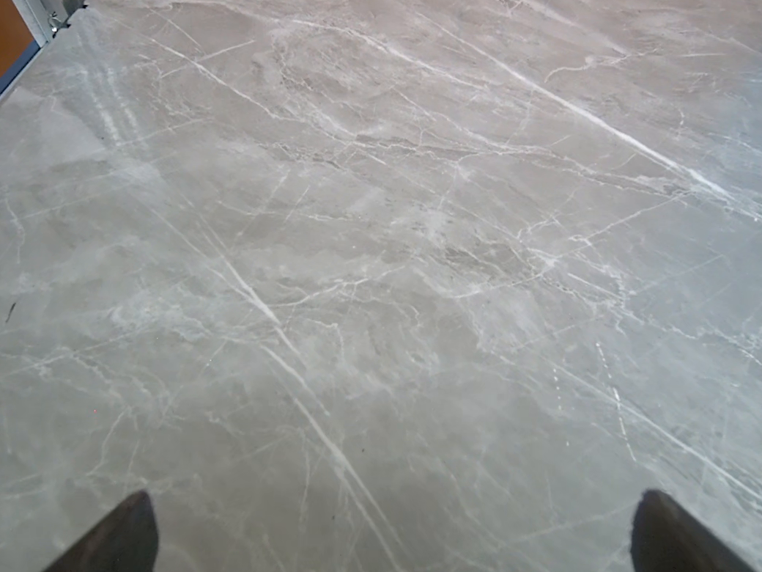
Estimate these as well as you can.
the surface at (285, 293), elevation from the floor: 0.0 in
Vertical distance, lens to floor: 6.6 in
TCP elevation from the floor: 2.5 in
